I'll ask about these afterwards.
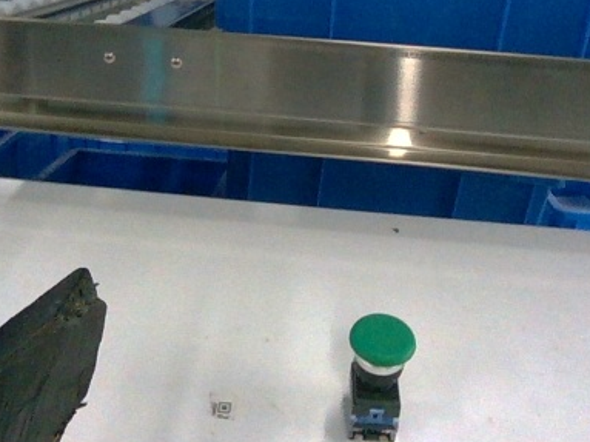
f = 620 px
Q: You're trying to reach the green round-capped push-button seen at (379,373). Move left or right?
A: Right.
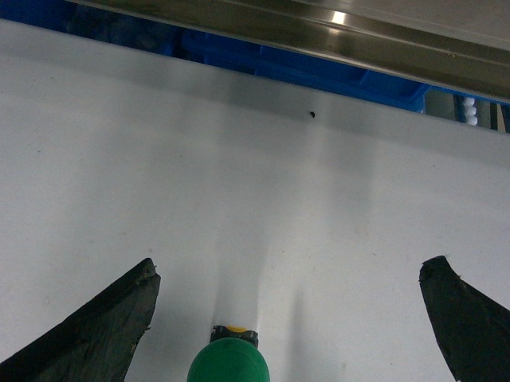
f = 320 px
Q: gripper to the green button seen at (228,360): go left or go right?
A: Left.
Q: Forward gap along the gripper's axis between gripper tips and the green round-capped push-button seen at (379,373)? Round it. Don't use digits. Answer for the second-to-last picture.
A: Seventeen centimetres.
